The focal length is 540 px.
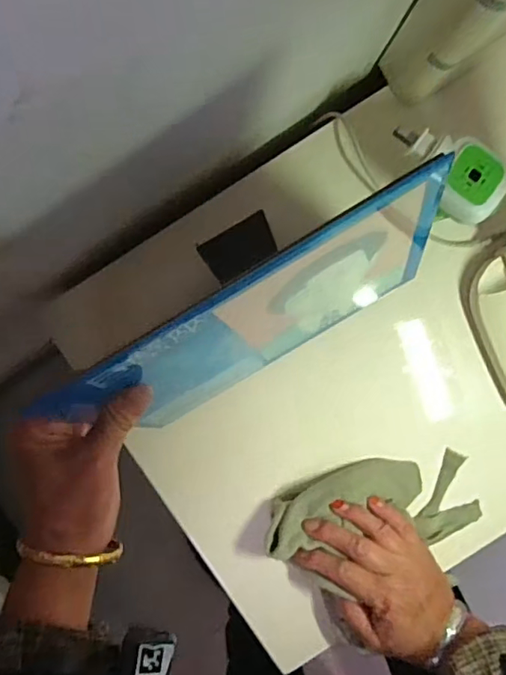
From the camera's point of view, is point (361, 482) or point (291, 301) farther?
point (361, 482)

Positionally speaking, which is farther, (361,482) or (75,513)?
(361,482)

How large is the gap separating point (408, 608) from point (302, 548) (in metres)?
0.094

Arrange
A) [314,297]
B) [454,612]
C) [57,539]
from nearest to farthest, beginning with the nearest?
[57,539], [314,297], [454,612]

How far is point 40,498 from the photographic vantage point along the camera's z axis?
0.293m

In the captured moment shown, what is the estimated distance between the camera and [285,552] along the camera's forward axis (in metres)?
0.452

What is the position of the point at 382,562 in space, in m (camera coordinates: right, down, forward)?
(0.107, 0.186, 0.442)

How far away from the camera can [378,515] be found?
1.509 ft

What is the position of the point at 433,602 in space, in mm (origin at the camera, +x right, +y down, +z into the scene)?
(149, 219, 443)

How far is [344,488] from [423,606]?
111mm

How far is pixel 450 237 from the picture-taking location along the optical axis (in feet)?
1.539

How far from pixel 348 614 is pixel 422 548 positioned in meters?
0.084

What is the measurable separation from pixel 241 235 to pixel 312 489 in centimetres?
22.2

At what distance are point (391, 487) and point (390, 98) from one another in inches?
13.32

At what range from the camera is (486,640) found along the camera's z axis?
0.403 metres

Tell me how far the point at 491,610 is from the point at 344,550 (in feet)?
3.067

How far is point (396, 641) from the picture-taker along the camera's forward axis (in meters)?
0.429

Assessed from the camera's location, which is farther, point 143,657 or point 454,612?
point 454,612

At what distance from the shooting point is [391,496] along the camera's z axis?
0.468 metres

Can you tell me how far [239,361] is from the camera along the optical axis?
15.14 inches

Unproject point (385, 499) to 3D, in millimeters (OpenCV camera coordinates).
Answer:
(116, 141, 467)

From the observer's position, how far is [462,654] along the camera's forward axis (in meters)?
0.403

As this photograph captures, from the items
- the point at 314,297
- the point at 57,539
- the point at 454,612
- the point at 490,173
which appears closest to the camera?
the point at 57,539
